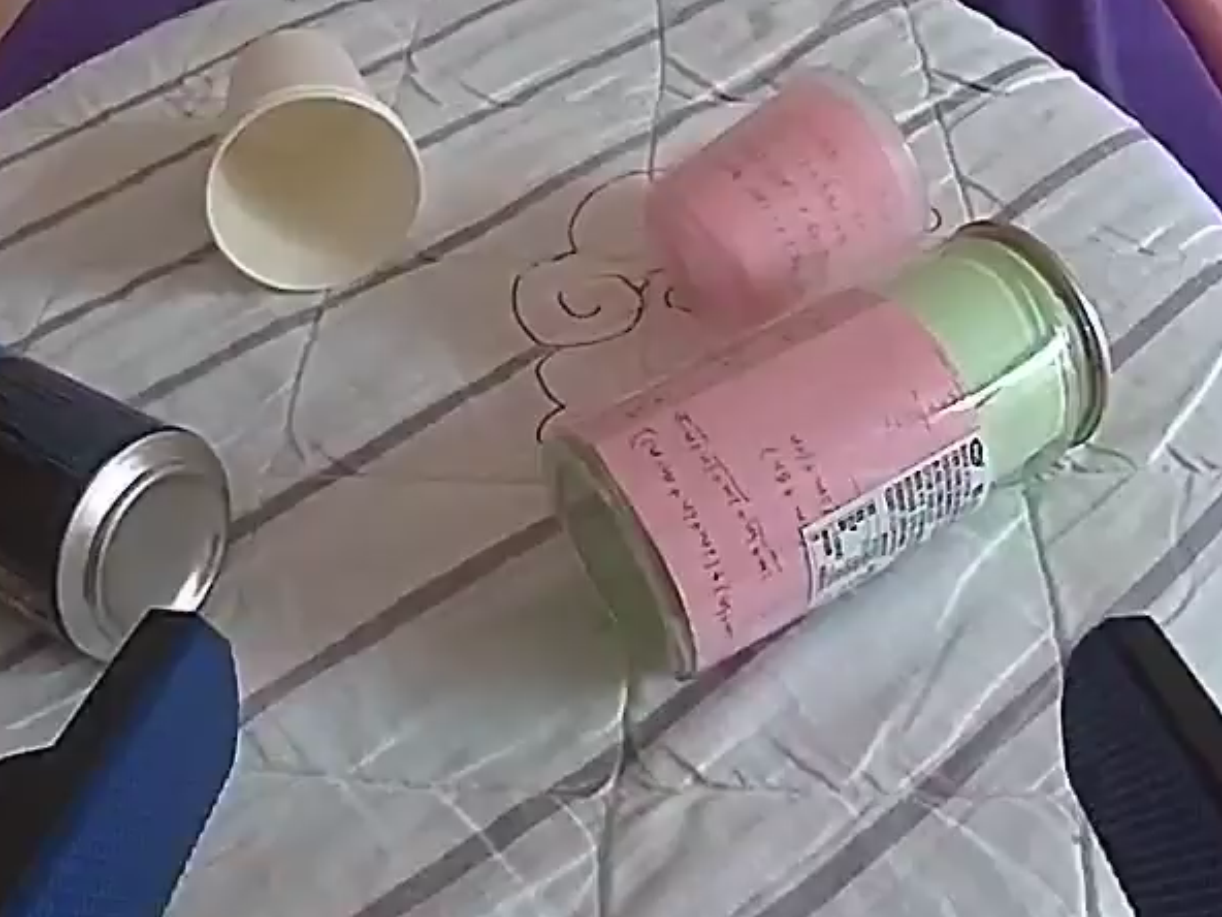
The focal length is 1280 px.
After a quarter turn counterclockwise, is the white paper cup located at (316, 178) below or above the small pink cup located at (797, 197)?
Below.
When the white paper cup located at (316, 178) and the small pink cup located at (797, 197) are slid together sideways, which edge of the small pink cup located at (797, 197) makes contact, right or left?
Left.
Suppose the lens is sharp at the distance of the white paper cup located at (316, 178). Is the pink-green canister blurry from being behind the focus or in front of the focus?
In front of the focus.
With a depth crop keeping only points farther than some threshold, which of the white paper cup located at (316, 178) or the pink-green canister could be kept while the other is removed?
The white paper cup.
